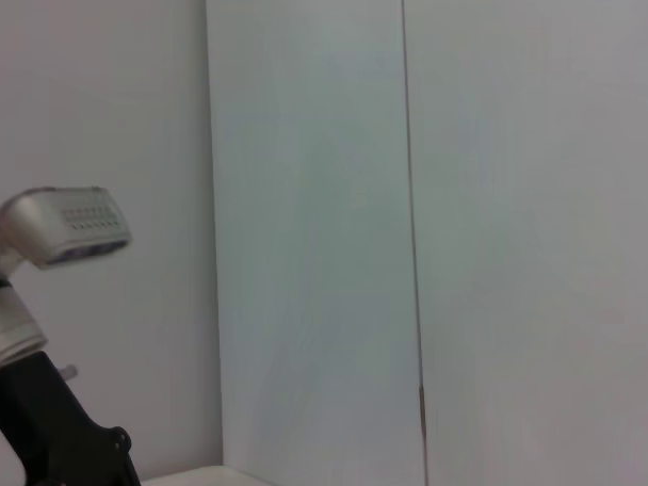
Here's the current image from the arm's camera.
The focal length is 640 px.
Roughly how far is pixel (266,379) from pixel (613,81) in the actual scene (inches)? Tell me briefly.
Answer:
Somewhere around 20.9 in.
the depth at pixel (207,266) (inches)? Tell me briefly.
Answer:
36.7 in.
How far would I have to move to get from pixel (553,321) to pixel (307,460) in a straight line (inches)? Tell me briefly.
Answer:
Roughly 14.6 in.
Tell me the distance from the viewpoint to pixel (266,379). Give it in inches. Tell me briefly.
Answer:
Roughly 31.9 in from the viewpoint.
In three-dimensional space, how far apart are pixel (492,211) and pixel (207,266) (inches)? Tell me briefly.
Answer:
About 19.9 in.
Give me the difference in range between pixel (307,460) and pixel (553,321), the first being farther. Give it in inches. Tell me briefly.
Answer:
By about 9.9 in.
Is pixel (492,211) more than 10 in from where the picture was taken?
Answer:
yes
